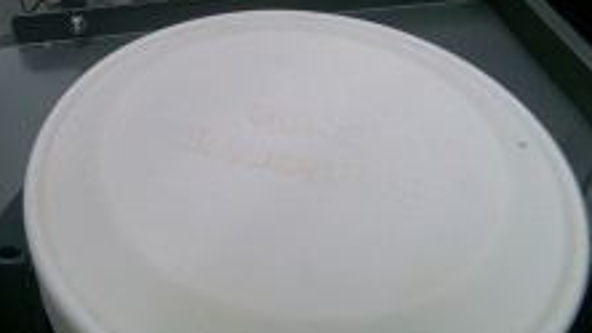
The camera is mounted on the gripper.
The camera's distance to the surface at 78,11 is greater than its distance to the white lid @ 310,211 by 23.7 cm.
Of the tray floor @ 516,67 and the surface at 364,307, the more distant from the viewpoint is the tray floor @ 516,67.
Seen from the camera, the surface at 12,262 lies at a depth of 7.4 cm.
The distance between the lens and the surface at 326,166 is 7.9 cm.
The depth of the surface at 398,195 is 7.8 cm.
